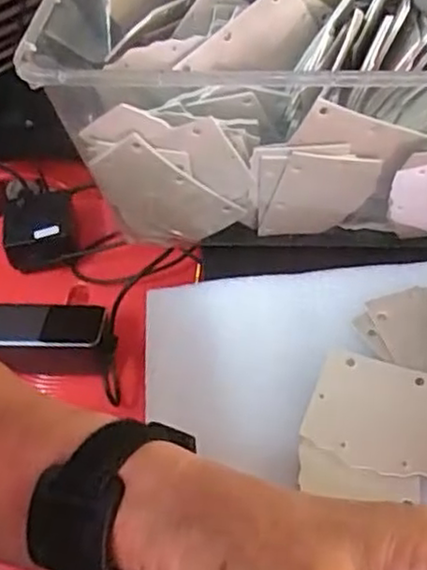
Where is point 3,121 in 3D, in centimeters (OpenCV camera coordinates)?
(-27.2, -21.5, 89.6)

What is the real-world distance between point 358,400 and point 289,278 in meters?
0.089

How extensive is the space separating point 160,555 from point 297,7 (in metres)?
0.301

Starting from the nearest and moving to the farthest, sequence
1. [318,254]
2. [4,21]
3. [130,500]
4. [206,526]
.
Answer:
[206,526]
[130,500]
[318,254]
[4,21]

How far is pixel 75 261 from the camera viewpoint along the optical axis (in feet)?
2.601

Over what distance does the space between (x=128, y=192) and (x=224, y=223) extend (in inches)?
2.31

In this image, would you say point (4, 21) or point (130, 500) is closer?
point (130, 500)

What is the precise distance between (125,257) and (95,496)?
573 mm

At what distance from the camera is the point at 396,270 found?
0.394m

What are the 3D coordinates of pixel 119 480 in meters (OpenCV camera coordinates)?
(-0.031, 0.065, 0.239)

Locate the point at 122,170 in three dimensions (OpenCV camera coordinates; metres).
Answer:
(-0.050, -0.064, 0.379)

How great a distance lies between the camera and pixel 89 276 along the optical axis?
79.6 centimetres

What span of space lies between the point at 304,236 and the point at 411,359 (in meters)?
0.113

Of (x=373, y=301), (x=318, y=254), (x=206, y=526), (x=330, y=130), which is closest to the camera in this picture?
(x=206, y=526)

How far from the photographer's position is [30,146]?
909 mm

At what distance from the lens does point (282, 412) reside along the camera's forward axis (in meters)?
0.352

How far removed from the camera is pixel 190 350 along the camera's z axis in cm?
38.1

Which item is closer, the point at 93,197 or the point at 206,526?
the point at 206,526

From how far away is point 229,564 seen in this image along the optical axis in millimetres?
196

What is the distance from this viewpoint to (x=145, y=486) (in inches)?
9.12

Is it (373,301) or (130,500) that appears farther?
(373,301)

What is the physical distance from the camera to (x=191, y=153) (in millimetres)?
360

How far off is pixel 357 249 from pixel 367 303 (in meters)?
0.052
